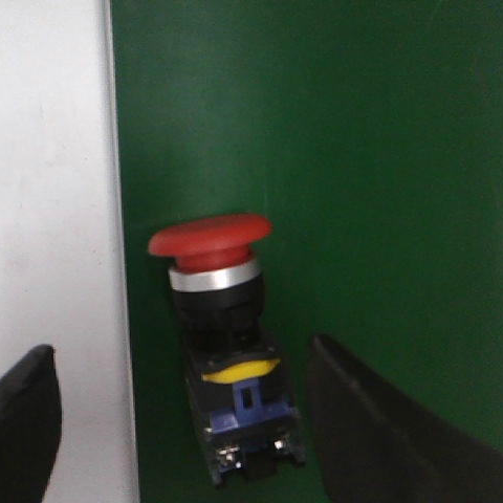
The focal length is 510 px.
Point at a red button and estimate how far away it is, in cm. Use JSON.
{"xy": [213, 243], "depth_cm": 15.2}
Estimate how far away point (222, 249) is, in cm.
15.4
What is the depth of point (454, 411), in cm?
20.3
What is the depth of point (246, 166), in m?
0.182
